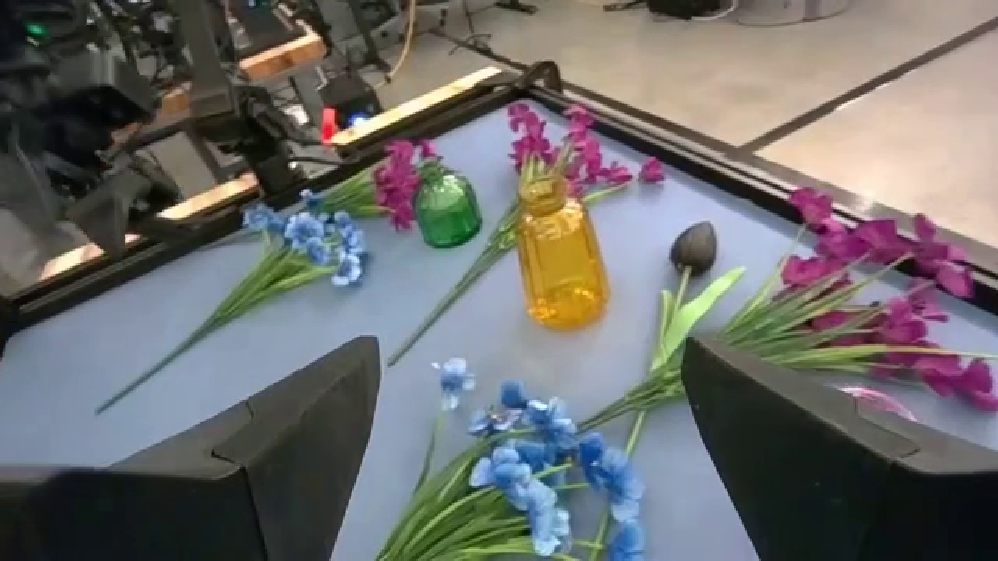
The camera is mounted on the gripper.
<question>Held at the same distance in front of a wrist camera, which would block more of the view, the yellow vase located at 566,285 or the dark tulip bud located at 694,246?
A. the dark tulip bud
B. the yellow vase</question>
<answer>B</answer>
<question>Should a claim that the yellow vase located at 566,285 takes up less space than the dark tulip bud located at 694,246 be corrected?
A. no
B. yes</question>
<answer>B</answer>
